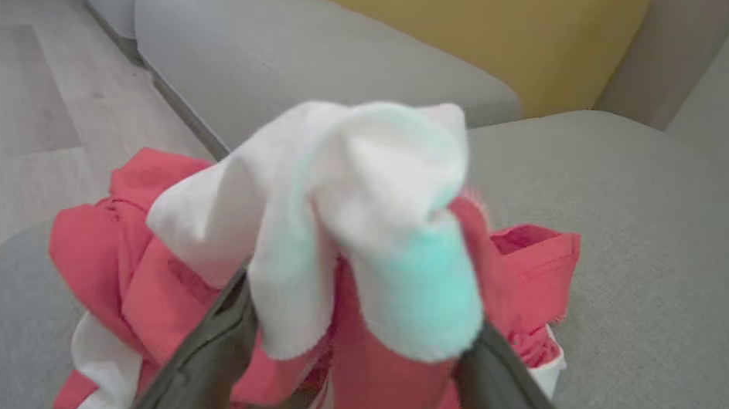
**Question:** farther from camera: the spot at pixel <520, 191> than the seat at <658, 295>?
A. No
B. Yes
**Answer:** B

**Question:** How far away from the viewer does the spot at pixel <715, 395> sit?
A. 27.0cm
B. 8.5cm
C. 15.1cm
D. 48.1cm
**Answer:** A

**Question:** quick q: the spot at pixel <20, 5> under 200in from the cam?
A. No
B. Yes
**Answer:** B

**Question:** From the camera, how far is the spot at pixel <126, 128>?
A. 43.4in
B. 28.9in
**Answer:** A

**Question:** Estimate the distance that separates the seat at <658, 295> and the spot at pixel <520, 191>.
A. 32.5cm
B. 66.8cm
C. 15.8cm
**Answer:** C

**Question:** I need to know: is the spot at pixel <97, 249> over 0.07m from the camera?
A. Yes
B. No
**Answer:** A

